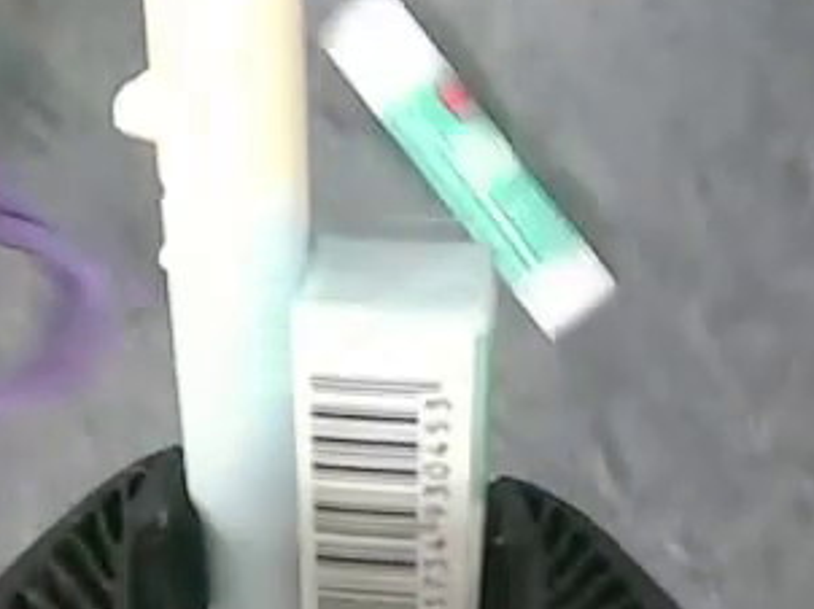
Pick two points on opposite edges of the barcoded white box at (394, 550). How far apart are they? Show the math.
Physical size ≈ 1.8 cm
Endpoints: (299, 547), (480, 554)
Size in the image = √((480 - 299)² + (554 - 547)²) = 181 px
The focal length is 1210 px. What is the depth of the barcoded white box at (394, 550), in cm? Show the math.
Depth = focal length · physical size / size in the image = 1210 · 1.8 / 181 = 12.0 cm
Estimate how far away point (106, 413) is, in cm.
27.4
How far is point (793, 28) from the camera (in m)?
0.29
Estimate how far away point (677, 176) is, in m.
0.28
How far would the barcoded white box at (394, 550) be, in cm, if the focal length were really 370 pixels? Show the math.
Depth = focal length · physical size / size in the image = 370 · 1.8 / 181 = 3.7 cm
